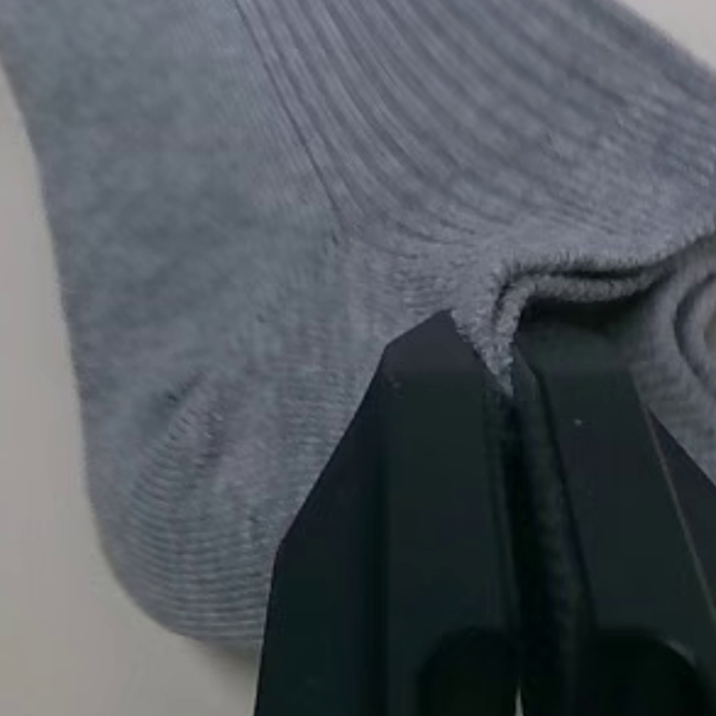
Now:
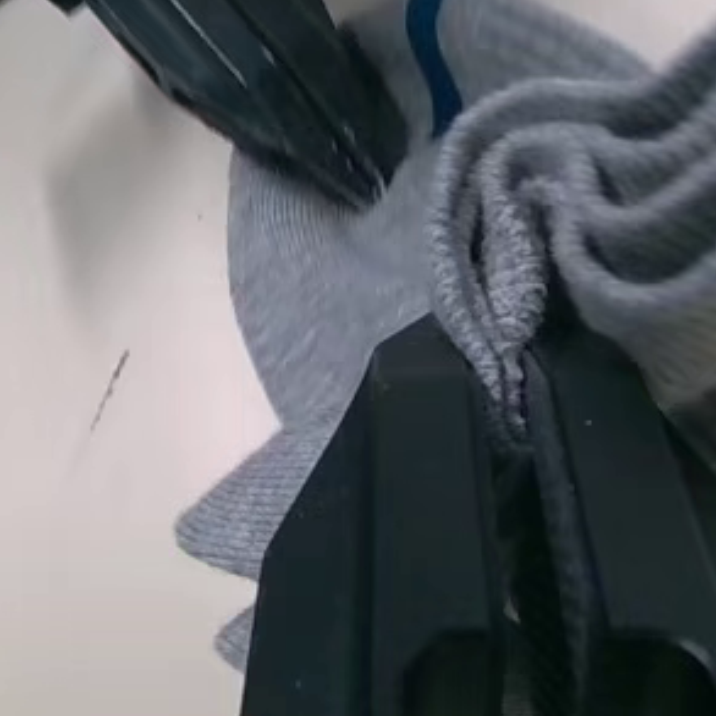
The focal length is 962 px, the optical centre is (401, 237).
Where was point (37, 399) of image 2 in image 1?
out of view
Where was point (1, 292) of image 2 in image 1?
out of view
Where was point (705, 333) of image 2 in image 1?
moved
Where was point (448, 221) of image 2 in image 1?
moved
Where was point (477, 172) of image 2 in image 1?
moved
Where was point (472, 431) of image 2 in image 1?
on the gripper
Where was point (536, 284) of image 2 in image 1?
moved
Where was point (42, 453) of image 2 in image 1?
out of view
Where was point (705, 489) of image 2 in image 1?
on the gripper
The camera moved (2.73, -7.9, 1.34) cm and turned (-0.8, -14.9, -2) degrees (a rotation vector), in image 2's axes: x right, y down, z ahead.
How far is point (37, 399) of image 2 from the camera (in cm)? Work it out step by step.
Same point in image 1: out of view, so can't triangulate
Depth: about 19.1 cm
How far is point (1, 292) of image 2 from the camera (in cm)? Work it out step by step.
Same point in image 1: out of view, so can't triangulate
Depth: about 21.1 cm
